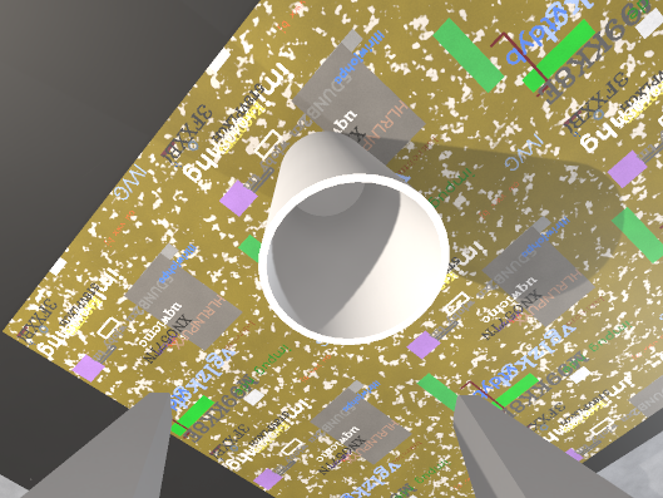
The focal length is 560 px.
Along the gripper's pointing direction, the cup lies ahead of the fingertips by 15.9 cm.
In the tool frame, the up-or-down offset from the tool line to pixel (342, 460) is 22.0 cm down.
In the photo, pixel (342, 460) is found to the right of the gripper.
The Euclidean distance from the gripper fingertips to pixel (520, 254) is 24.8 cm.
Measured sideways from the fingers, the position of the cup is 3.0 cm right.
